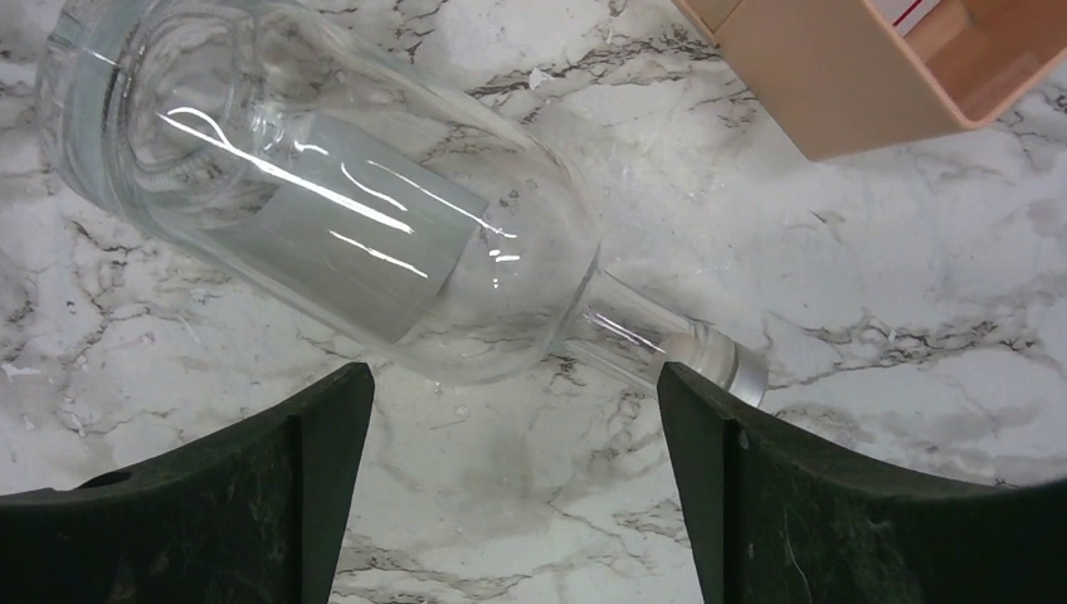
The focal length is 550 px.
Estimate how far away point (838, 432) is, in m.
0.247
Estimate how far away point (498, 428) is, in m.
0.251
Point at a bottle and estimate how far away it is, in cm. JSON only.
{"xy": [242, 128], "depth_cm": 18.7}
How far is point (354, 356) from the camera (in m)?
0.248
